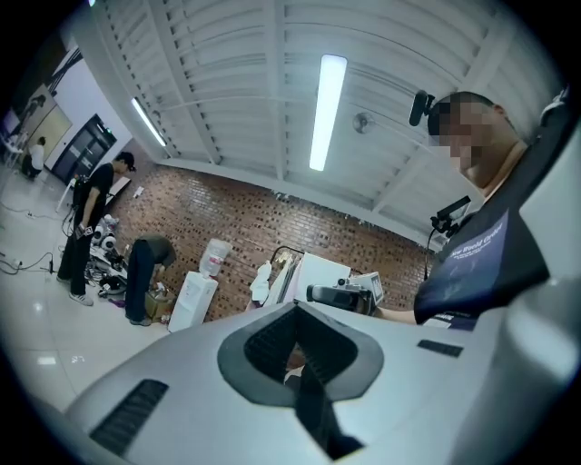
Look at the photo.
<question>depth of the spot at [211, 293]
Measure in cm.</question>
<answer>147 cm</answer>
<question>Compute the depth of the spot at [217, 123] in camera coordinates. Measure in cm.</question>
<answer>169 cm</answer>
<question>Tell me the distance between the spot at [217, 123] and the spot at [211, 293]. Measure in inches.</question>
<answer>99 in</answer>
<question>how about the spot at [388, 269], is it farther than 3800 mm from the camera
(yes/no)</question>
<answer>No</answer>
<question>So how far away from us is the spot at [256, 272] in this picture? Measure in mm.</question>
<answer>1709 mm</answer>
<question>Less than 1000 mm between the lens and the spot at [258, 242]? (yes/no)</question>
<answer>No</answer>
